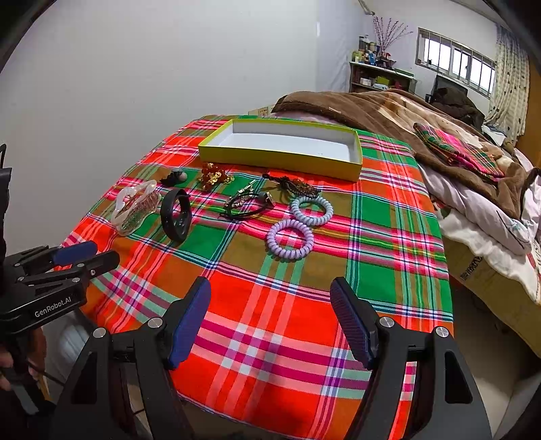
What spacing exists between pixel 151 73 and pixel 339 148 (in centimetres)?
92.5

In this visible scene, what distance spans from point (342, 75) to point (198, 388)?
2.461 meters

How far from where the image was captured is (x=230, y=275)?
0.200 meters

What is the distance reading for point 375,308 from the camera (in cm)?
16.7

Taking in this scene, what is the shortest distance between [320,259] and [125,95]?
1021mm

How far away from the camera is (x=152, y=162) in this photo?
1.218 ft

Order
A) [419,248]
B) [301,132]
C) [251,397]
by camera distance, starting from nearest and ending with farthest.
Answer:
[251,397]
[419,248]
[301,132]

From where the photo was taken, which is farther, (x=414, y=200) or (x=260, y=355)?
(x=414, y=200)

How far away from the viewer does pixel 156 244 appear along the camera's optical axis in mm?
229

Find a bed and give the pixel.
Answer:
(473, 190)

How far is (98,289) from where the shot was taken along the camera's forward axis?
182 mm

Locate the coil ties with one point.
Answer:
[291, 239]

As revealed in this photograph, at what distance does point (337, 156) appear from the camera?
1.143 ft

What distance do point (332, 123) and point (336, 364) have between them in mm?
566

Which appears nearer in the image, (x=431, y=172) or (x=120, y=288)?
(x=120, y=288)

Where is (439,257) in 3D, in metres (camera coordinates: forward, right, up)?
(0.195, 0.214, -0.038)

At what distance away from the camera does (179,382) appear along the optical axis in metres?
0.125

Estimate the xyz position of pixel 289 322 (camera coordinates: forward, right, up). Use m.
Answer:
(0.166, 0.018, -0.081)

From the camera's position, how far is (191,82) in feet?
2.724
